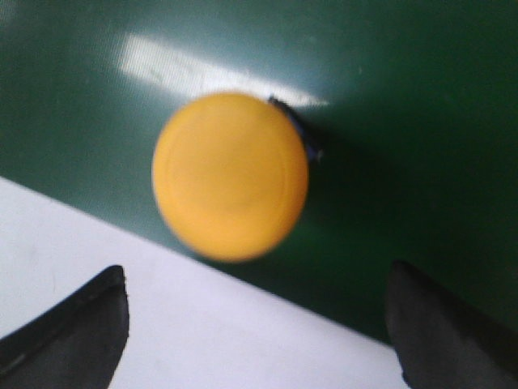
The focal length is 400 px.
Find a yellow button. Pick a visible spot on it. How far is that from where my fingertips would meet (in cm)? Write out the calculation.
Where the fingertips would meet: pixel (266, 294), depth ≈ 11.7 cm
Yellow button: pixel (231, 162), depth ≈ 10.1 cm
Ahead = object depth - fingertip depth = 10.1 - 11.7 = -1.6 cm
Right of the fingertips ≈ -0.9 cm
Down from the fingertips ≈ -3.8 cm
Straight-line distance = sqrt(ahead^2 + right^2 + down^2) = sqrt((-1.6)^2 + (-0.9)^2 + (-3.8)^2) = 4.2 cm
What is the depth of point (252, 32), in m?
0.161
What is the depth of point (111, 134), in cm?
17.6
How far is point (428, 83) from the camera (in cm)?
15.4
